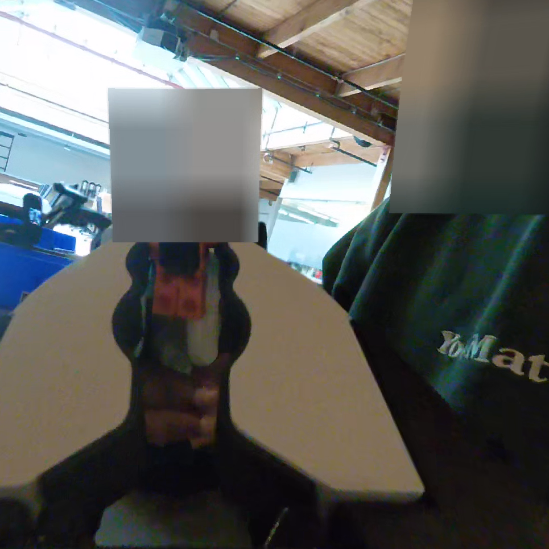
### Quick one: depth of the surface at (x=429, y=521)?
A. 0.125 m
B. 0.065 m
B

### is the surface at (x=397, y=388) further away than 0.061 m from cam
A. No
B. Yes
B

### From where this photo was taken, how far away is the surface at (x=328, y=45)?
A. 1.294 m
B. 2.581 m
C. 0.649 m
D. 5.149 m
D

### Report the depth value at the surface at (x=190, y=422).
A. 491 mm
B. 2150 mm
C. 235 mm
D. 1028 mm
C

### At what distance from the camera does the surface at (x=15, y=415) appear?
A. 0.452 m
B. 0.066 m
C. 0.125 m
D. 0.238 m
B

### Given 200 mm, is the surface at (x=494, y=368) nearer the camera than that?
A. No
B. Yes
A

